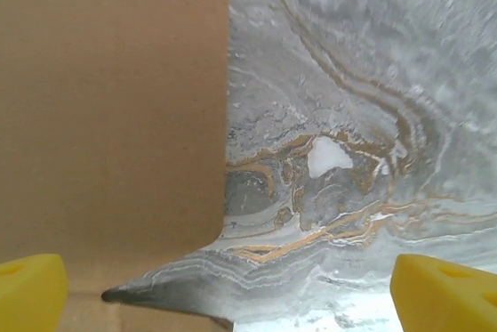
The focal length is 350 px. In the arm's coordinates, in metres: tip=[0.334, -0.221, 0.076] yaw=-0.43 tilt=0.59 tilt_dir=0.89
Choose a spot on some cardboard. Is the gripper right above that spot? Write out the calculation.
Cardboard: at (83, 39)
Where the gripper would land: (206, 240)
Gap right in the image ≈ -0.054 m
Gap up in the image ≈ 0.085 m
Image right, in the arm's axes = (cos(yaw), sin(yaw)) = (cos(-0.43), sin(-0.43)) = (0.909, -0.417)
Image up, in the arm's axes = (-sin(yaw), cos(yaw)) = (0.417, 0.909)
Move = gap right × image right + gap up × image up = -0.054 × (0.909, -0.417) + 0.085 × (0.417, 0.909) = (-0.014, 0.100) m
Target = tip + move = (0.334, -0.221) + (-0.014, 0.100) = (0.320, -0.121) m
Distance to move = √((-0.014)² + 0.100²) = 0.101 m
Lined up (within 0.02 m)? 0.101 ≥ 0.02, so no
